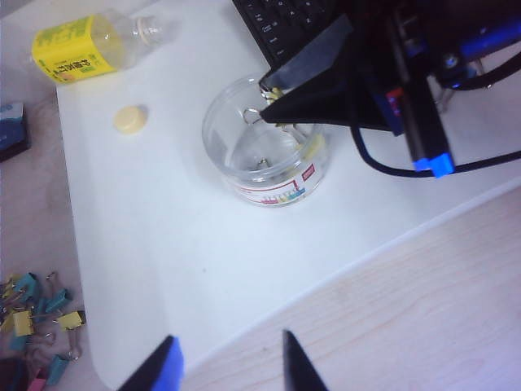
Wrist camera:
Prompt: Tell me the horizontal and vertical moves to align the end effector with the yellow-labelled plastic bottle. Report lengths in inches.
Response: Left 7.6 inches / up 1.0 inches

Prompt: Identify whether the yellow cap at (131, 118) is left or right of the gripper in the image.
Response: Left

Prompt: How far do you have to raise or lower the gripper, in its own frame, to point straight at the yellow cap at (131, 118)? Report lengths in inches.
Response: Down 1.8 inches

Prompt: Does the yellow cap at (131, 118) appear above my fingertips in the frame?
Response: Yes

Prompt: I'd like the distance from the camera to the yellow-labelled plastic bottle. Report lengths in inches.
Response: 17.1 inches

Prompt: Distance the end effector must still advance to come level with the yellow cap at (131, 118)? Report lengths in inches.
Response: 13.5 inches

